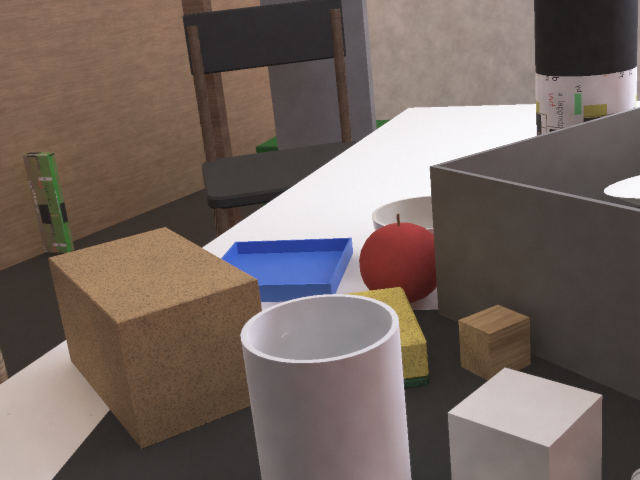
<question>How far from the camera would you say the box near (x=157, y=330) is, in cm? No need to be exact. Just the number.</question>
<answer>49</answer>
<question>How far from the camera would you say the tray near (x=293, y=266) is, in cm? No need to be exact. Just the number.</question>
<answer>78</answer>
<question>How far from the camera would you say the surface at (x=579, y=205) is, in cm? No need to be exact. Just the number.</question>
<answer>50</answer>
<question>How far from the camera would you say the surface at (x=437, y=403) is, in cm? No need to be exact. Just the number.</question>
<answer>52</answer>
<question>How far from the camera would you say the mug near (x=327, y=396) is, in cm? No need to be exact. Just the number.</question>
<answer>37</answer>
